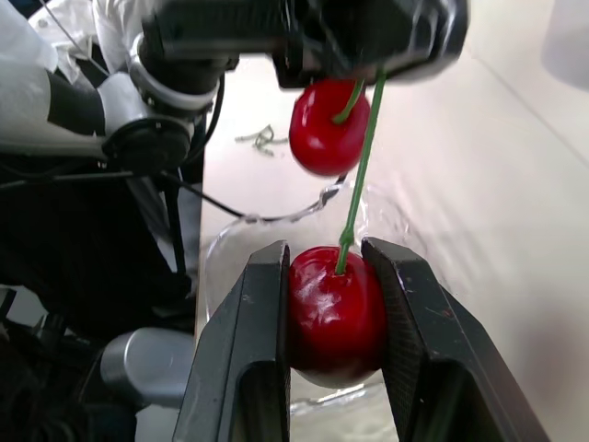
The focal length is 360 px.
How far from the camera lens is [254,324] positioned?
0.063 metres

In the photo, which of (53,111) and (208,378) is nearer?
(208,378)

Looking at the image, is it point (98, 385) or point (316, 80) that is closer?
point (316, 80)

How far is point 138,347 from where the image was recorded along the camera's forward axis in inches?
15.57

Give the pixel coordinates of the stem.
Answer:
(363, 158)

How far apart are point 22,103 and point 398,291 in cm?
27.8

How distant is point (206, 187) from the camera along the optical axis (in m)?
0.451

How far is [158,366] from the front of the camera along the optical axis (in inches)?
16.05

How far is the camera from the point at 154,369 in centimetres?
40.1

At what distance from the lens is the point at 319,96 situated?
4.16 inches

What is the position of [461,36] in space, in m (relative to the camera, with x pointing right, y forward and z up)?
(0.028, 0.061, 0.032)

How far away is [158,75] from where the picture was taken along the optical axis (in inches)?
9.59

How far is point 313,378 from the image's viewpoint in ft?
0.257

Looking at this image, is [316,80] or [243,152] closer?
[316,80]

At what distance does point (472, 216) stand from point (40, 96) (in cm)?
35.5

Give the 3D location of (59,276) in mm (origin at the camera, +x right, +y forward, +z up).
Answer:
(-513, 780, -117)

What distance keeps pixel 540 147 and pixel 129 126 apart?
0.381 meters

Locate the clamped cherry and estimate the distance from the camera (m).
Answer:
[336, 314], 0.074 m

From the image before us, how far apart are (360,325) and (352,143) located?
5.6 cm
